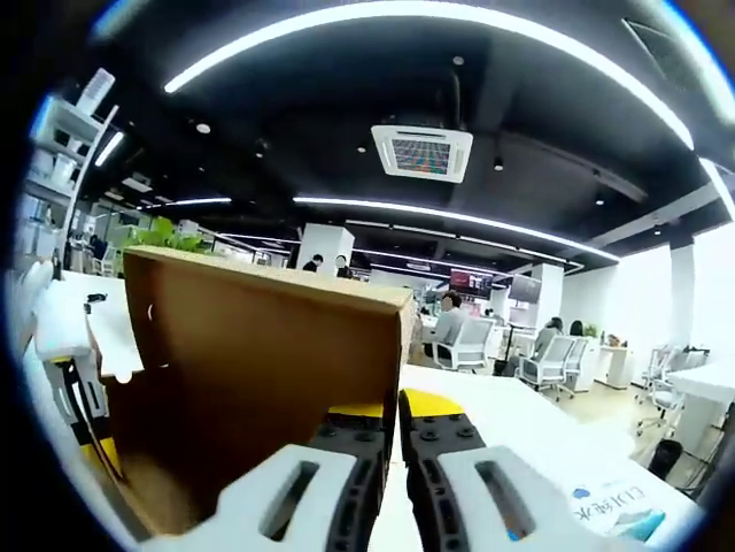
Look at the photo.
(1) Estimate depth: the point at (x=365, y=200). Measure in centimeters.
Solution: 397.4 centimeters.
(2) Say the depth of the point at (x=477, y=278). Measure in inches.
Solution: 126.8 inches.
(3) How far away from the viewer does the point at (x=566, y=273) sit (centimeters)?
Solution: 487.3 centimeters.
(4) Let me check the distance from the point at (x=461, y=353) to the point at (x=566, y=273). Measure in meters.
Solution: 4.661 meters.
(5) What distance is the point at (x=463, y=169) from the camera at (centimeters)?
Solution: 232.5 centimeters.
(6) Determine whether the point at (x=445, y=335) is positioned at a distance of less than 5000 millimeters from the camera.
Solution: Yes.
